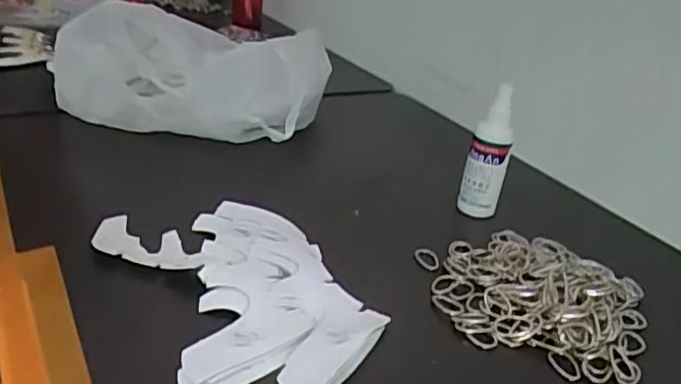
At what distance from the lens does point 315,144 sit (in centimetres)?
79.0

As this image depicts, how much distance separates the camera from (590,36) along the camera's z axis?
721 millimetres

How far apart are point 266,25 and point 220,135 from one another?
19.63 inches

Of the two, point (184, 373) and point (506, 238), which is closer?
point (184, 373)

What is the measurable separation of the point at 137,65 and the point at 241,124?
15.7 centimetres

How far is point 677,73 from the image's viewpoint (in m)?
0.727

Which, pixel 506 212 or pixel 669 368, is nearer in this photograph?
pixel 669 368

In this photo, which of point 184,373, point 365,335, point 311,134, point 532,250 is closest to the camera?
point 184,373

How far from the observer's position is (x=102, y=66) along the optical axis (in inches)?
25.27

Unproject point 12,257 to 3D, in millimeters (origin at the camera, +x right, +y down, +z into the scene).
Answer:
(-244, 49, 461)

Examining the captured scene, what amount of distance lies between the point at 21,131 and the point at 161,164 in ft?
0.525

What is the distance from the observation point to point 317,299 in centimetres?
46.2

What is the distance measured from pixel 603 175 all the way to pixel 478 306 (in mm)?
403

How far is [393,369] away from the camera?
425 mm

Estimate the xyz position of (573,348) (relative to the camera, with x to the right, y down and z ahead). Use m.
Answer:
(0.169, 0.113, 0.451)

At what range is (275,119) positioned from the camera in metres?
0.729

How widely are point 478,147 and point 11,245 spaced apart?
1.356 feet

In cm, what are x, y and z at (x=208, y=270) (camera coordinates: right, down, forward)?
(-10.0, 5.9, 47.0)

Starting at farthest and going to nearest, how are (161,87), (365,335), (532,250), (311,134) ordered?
(311,134) > (161,87) > (532,250) > (365,335)

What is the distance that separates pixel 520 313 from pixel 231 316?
0.219m

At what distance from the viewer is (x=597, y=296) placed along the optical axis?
1.623 ft

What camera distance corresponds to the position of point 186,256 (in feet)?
1.595
